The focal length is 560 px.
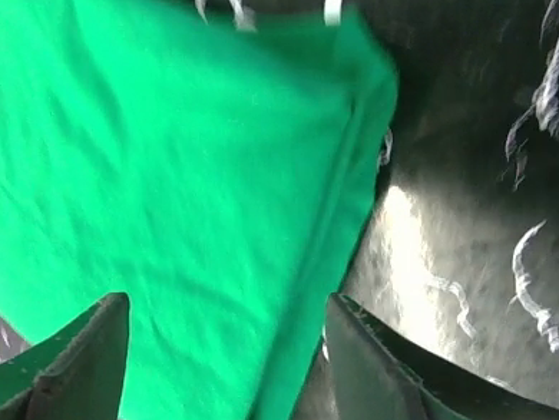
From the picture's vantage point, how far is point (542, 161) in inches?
6.66

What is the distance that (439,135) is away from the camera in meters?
0.183

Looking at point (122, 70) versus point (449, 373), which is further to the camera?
point (122, 70)

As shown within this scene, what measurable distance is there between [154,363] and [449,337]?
119 millimetres

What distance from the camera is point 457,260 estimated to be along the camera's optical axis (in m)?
0.190

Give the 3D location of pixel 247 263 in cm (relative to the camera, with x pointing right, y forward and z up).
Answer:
(-1.2, 20.1, -1.9)

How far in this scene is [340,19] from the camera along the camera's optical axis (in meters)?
0.190

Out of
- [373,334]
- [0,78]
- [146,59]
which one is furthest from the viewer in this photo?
[0,78]

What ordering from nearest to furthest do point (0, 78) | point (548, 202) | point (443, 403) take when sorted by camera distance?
point (443, 403) → point (548, 202) → point (0, 78)

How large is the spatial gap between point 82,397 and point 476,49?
0.143 metres

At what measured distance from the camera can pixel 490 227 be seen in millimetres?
182

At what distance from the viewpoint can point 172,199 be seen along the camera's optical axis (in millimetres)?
216

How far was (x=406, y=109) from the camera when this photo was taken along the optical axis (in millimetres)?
186

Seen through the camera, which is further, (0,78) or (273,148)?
(0,78)

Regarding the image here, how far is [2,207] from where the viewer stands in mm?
275

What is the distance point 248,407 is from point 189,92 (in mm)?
117

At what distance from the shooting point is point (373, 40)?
7.24 inches

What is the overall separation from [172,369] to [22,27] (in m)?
0.155

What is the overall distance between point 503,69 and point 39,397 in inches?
5.92

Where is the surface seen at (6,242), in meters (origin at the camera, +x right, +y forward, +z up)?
(-0.143, 0.282, -0.017)

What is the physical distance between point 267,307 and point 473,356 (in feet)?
0.238

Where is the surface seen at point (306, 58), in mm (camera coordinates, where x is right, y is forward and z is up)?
(8, 185, 49)

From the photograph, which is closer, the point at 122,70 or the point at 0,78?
the point at 122,70
